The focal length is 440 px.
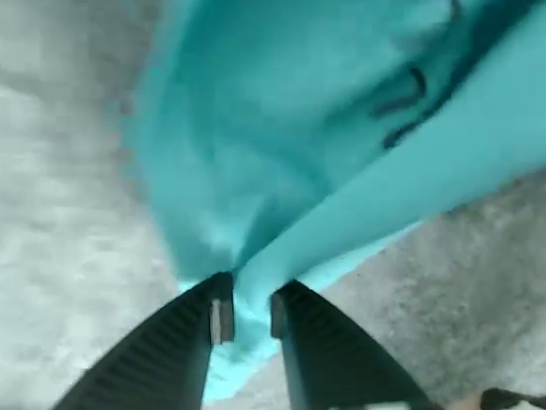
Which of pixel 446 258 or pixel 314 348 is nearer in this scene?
pixel 314 348

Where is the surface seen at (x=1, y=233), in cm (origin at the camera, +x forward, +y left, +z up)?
(12.4, 7.6, -0.8)

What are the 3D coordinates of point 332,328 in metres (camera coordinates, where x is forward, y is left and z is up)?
(0.104, -0.014, -0.029)

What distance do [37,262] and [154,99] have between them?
6.1cm

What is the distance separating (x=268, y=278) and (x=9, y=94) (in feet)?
0.258

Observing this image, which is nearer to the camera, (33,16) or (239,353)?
(33,16)

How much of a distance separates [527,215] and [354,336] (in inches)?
2.77

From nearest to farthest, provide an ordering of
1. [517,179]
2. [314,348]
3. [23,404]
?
[314,348]
[517,179]
[23,404]

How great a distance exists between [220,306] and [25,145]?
2.55 inches

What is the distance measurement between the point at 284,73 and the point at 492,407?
5.78 inches

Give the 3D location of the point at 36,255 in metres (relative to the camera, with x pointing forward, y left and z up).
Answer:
(0.128, 0.069, -0.015)

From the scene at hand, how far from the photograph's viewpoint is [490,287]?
0.476ft

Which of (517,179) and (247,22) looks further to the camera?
(517,179)

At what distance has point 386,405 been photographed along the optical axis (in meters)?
0.081

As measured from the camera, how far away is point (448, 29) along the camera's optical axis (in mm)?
106

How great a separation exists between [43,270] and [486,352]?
0.148 metres

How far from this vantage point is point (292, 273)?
119 mm

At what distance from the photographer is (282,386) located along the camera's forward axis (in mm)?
156

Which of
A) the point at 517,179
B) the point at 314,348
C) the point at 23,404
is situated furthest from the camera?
the point at 23,404

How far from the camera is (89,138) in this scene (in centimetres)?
11.4

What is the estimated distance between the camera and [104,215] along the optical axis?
0.124m

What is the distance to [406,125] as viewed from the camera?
114mm

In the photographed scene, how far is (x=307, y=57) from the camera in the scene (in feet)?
0.350
